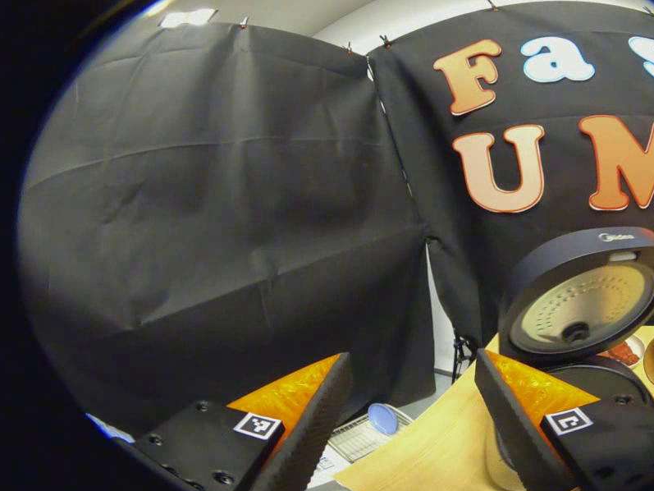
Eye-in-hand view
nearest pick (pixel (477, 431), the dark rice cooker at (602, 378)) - the dark rice cooker at (602, 378)
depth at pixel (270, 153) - 66.7 cm
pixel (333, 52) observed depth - 86.4 cm
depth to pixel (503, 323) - 22.4 cm
